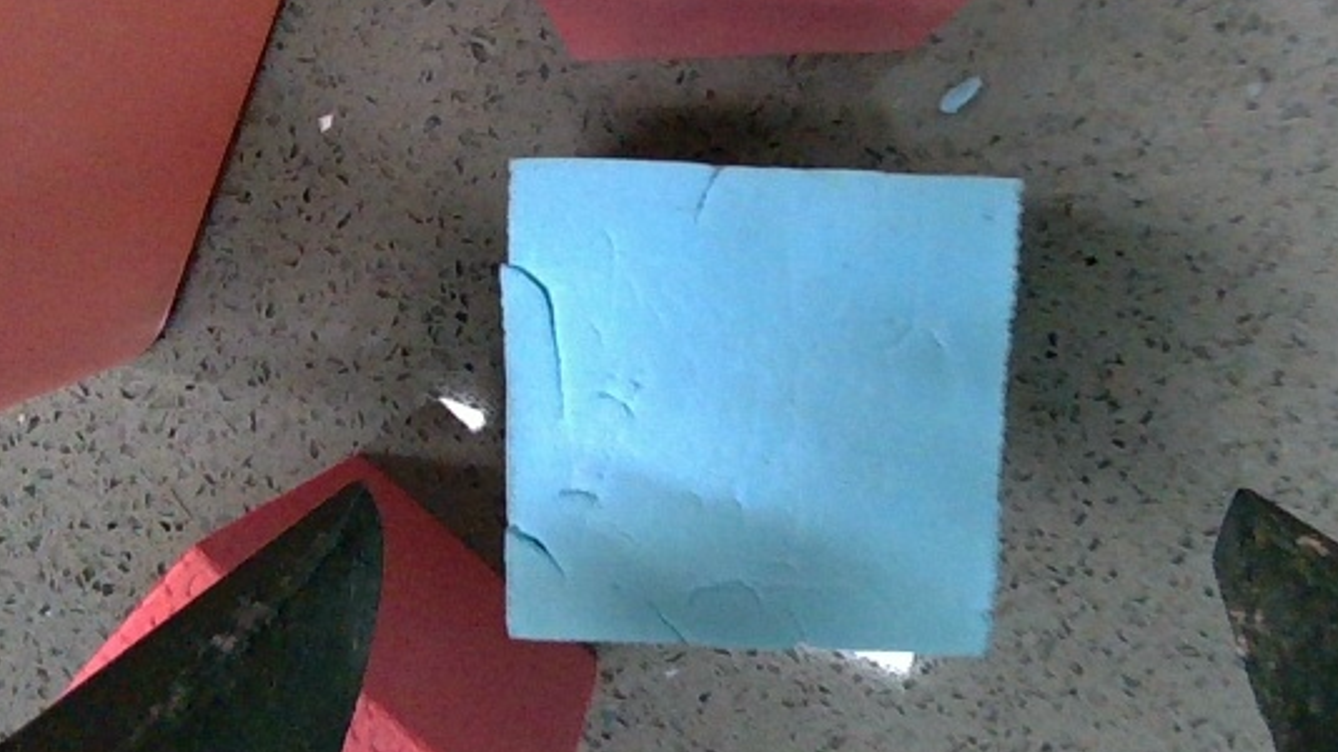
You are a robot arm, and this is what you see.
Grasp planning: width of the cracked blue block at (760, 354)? 5.8 centimeters
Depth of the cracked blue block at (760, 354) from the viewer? 11.7 centimeters
